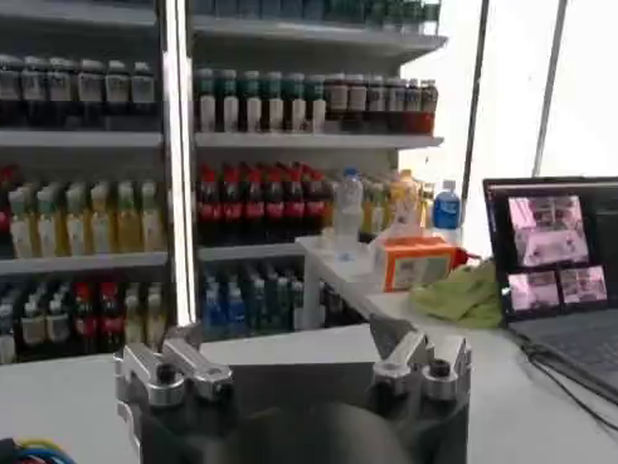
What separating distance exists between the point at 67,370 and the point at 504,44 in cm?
243.6

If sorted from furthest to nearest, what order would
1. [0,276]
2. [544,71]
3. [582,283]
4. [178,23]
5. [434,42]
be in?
[544,71] > [434,42] > [0,276] > [178,23] > [582,283]

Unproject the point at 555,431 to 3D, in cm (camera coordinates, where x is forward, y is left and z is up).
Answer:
(45.2, -26.0, -21.1)

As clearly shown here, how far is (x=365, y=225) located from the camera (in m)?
1.49

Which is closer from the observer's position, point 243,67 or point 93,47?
point 93,47

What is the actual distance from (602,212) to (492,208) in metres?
0.23

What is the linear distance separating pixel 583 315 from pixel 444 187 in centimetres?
39.8

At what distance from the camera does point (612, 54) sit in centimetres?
247.7

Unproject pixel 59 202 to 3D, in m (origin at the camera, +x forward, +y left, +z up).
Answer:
(1.191, 0.746, 0.089)

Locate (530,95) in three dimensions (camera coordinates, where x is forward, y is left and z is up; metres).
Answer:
(2.343, -1.195, 0.738)

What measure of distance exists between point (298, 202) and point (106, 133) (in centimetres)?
62.1

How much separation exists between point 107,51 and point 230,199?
67.6 cm

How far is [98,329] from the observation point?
1.25m

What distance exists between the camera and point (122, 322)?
1.26 m

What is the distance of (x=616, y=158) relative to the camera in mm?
2661

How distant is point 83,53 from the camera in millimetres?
1361

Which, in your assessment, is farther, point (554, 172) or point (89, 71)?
point (554, 172)

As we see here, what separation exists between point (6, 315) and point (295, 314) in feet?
2.92

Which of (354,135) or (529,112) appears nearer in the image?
(354,135)

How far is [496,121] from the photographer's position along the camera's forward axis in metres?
2.30

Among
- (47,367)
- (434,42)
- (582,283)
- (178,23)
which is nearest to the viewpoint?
(47,367)

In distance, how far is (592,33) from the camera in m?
2.40

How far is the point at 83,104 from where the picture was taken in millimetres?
1163
